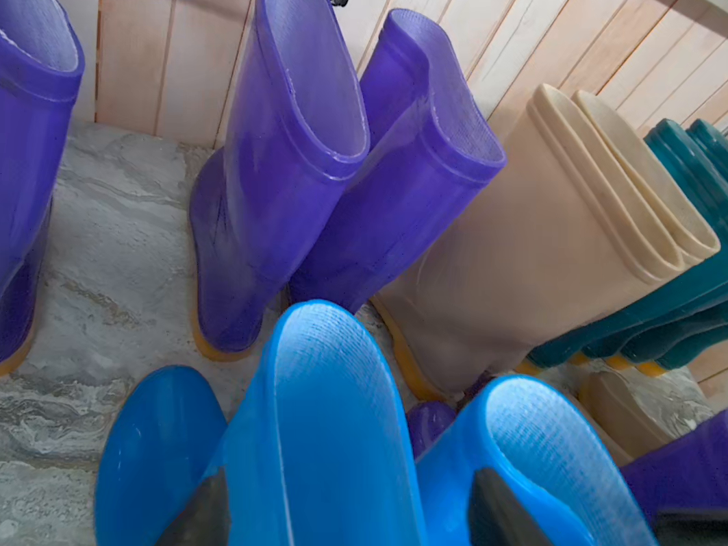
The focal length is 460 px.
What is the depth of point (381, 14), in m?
0.514
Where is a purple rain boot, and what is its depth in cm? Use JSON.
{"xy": [272, 183], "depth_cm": 24.2}
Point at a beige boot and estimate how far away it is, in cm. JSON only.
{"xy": [559, 246], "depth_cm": 31.9}
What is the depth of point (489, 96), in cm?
61.7
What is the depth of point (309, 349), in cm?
14.1
